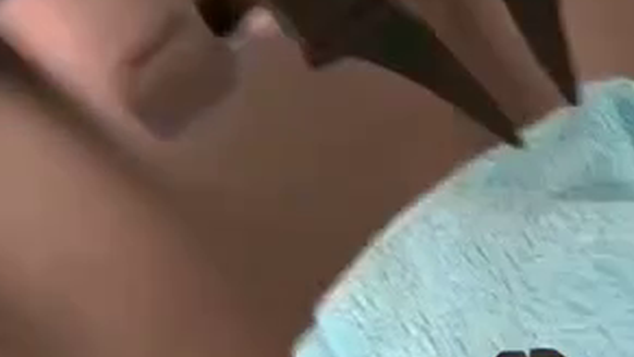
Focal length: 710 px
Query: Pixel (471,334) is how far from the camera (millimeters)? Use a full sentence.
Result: The z-distance from the camera to pixel (471,334) is 239 mm.
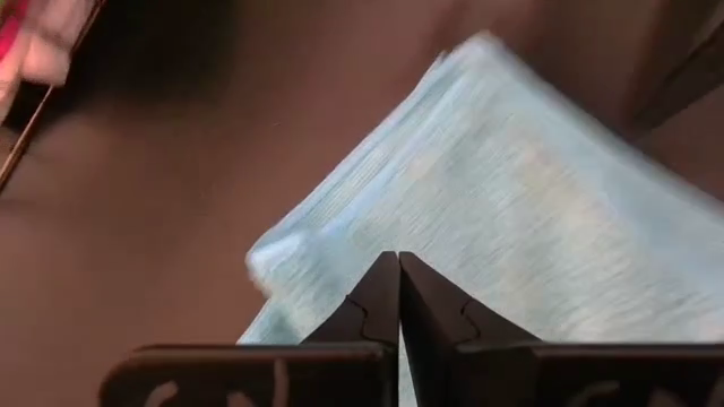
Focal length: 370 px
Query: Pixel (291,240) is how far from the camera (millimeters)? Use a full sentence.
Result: The z-distance from the camera to pixel (291,240) is 158 mm.
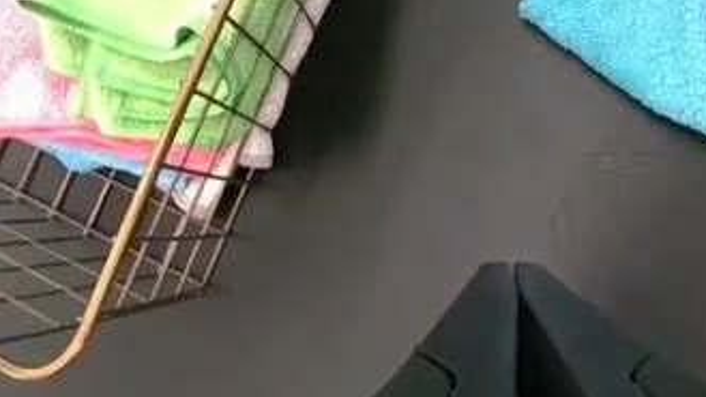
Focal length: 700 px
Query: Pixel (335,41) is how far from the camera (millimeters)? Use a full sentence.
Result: The z-distance from the camera to pixel (335,41) is 363 mm.
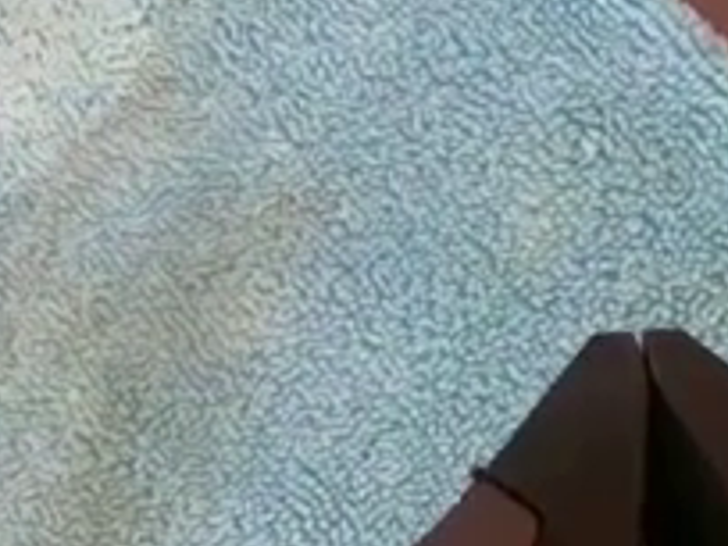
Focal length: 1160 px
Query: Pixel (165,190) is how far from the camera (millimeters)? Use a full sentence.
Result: The z-distance from the camera to pixel (165,190) is 197 mm.
